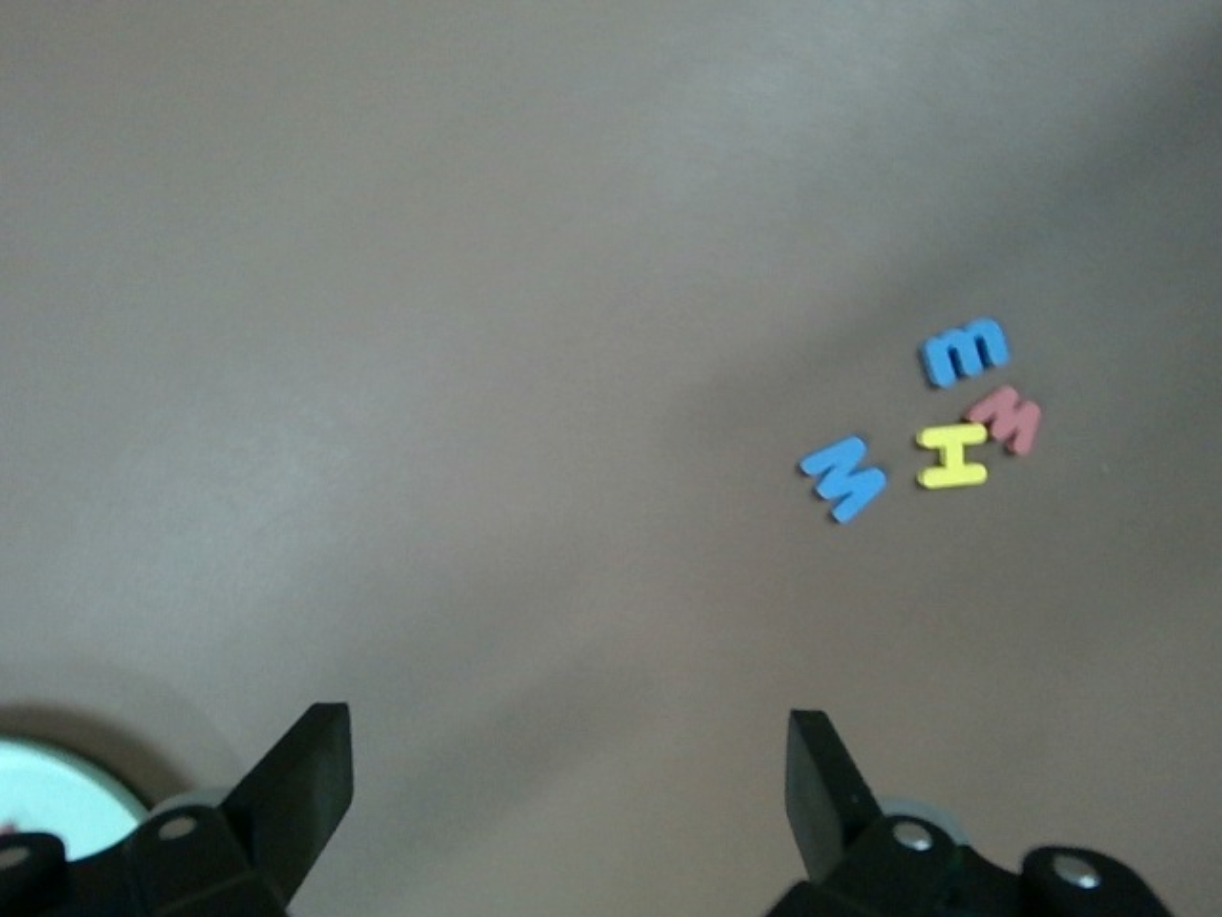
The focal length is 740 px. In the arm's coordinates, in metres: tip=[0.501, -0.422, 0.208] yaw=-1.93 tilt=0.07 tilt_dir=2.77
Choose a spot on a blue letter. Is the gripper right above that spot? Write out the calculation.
Blue letter: at (854, 486)
Going straight down, the gripper lands at: (597, 522)
Offset right in the picture: about 0.128 m
Offset up in the picture: about 0.017 m
Picture right, in the arm's axes = (cos(yaw), sin(yaw)) = (cos(-1.93), sin(-1.93)) = (-0.352, -0.936)
Picture up, in the arm's axes = (-sin(yaw), cos(yaw)) = (0.936, -0.352)
Move = offset right * picture right + offset up * picture up = 0.128 * (-0.352, -0.936) + 0.017 * (0.936, -0.352) = (-0.029, -0.126) m
Target = tip + move = (0.501, -0.422) + (-0.029, -0.126) = (0.472, -0.548) m
Distance to move = sqrt((-0.029)^2 + (-0.126)^2) = 0.129 m
Lined up (within 0.02 m)? 0.129 >= 0.02, so no
